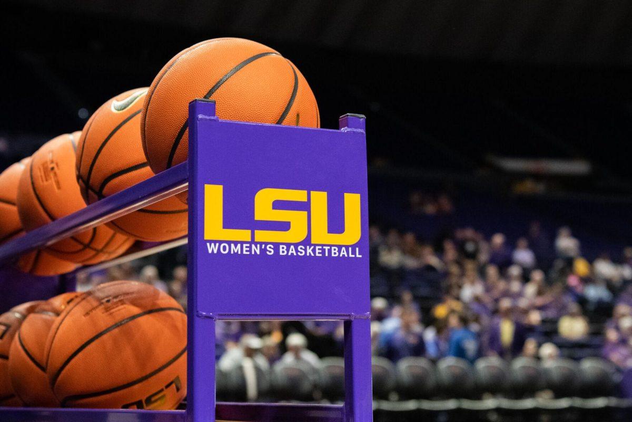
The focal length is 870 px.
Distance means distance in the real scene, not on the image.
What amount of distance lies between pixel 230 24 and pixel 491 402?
28.8 feet

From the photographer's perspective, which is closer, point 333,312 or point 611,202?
point 333,312

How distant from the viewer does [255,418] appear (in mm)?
2506

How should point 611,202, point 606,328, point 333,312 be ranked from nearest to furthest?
point 333,312 → point 606,328 → point 611,202

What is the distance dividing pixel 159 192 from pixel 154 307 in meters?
0.71

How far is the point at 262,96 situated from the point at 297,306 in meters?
0.59

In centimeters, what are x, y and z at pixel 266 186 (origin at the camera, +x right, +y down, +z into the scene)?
(-11, -5, 193)

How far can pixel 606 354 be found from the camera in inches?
450

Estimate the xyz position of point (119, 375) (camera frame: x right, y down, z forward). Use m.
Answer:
(-0.56, 0.47, 2.50)

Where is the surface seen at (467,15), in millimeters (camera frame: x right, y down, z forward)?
(2827, -3643, 16250)

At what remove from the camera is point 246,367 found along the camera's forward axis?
893 centimetres

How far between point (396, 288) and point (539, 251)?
13.2 feet

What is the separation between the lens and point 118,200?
2.21 meters

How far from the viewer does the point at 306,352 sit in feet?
32.1

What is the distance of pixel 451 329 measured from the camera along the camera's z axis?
10.7 m

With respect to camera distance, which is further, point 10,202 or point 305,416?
point 10,202

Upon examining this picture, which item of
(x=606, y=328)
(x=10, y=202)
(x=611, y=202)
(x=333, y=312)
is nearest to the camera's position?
(x=333, y=312)

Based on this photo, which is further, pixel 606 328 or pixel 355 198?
pixel 606 328

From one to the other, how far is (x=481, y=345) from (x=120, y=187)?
8.99 metres

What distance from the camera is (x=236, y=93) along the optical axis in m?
2.19

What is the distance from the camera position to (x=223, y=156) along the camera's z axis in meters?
1.90

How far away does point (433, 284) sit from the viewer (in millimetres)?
13781

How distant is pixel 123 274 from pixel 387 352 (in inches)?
127
